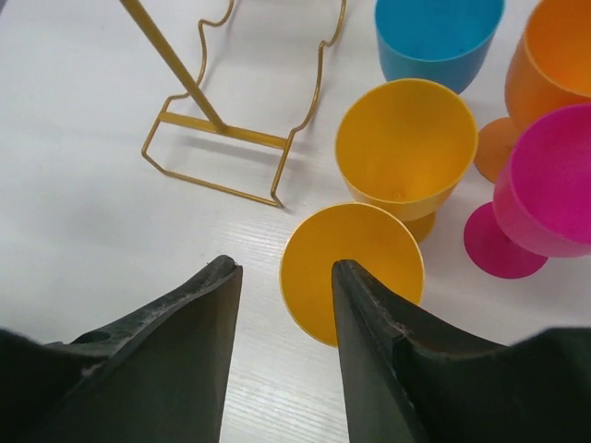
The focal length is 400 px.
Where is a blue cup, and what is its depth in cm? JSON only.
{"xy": [434, 32], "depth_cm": 30.3}
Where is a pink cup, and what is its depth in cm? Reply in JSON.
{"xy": [589, 193], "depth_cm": 27.3}
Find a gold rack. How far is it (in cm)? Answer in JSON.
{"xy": [211, 125], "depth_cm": 40.4}
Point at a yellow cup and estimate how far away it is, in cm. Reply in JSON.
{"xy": [407, 129], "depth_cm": 28.4}
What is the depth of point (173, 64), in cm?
30.2
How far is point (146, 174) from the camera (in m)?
0.470
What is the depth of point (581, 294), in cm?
34.3
